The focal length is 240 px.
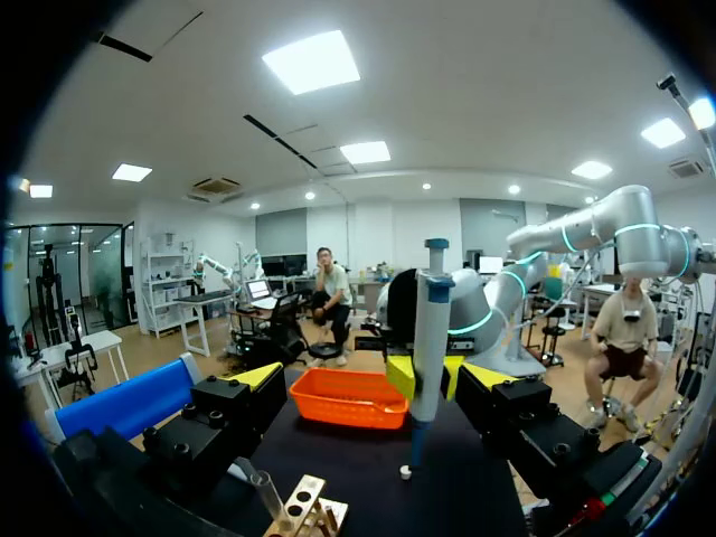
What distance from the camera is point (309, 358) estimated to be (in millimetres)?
2682

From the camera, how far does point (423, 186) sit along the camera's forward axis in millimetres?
4273

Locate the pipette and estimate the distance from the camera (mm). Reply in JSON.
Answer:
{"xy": [427, 337], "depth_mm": 162}

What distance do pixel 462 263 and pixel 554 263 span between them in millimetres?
2519

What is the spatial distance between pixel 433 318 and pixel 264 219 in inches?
264.27

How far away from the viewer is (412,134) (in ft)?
8.073

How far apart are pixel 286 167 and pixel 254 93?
1.890m

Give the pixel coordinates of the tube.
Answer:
(270,497)

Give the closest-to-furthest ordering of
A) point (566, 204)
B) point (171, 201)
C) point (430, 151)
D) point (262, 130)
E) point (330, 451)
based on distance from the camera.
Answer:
point (330, 451) → point (262, 130) → point (430, 151) → point (171, 201) → point (566, 204)

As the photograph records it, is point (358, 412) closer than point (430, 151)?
Yes

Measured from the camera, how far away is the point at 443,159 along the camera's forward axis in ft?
10.378

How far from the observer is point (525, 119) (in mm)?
1686

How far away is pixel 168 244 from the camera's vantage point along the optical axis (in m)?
3.296

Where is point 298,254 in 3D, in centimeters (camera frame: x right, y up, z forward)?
(-180.9, 64.0, 584.8)

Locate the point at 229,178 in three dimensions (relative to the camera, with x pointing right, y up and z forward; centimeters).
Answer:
(-229.8, 167.2, 317.2)

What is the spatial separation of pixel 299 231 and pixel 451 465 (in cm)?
601.5

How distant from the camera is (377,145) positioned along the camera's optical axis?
269.1 cm

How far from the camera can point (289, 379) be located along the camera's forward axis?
0.745 m

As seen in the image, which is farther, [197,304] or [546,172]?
[546,172]
